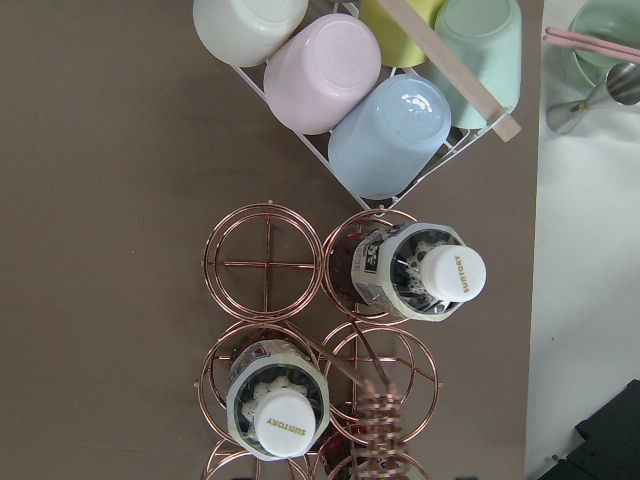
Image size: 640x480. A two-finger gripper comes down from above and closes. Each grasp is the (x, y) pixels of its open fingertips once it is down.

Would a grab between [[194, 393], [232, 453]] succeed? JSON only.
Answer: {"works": true}

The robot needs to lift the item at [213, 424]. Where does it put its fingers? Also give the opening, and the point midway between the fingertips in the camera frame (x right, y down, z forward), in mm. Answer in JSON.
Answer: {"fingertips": [[184, 386], [236, 427]], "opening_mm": 60, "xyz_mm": [-99, 148, 420]}

